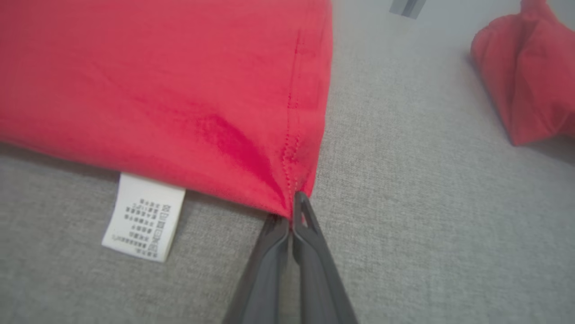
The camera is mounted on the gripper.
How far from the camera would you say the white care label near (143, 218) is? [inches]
About 3.4 inches.

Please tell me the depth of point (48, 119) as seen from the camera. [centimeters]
About 9.7 centimeters.

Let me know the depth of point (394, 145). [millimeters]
About 128 millimeters.

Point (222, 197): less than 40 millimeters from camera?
No.

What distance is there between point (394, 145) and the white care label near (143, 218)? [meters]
About 0.130 meters.

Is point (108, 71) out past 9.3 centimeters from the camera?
Yes.

